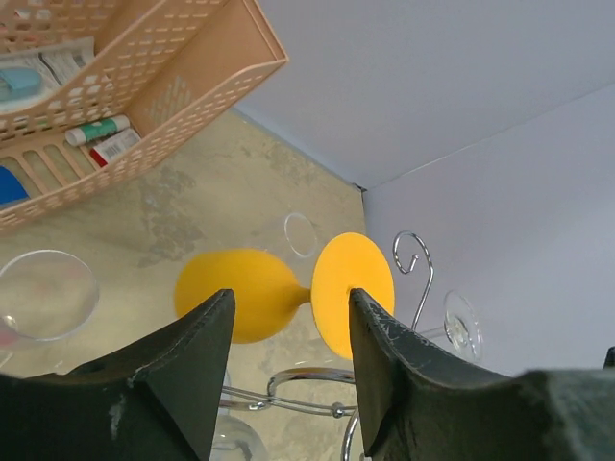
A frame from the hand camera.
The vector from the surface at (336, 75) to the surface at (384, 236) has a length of four hundred forty-seven millimetres.
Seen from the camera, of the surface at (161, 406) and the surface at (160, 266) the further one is the surface at (160, 266).
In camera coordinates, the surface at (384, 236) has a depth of nine hundred eighty-four millimetres.
